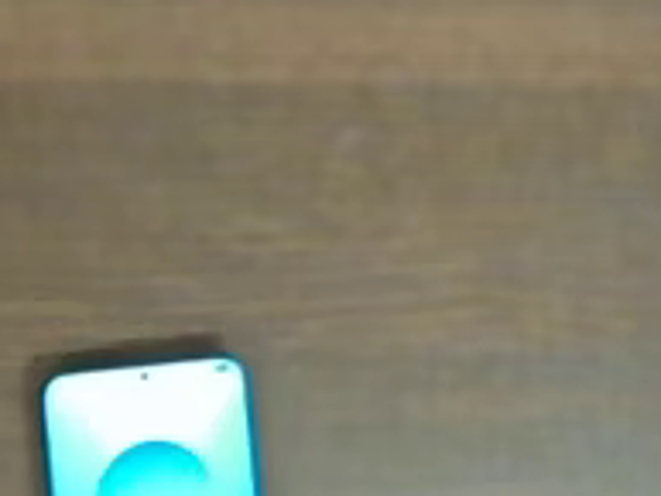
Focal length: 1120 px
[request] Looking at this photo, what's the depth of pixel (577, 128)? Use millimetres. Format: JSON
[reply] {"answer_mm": 472}
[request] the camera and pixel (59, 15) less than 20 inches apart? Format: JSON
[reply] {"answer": true}
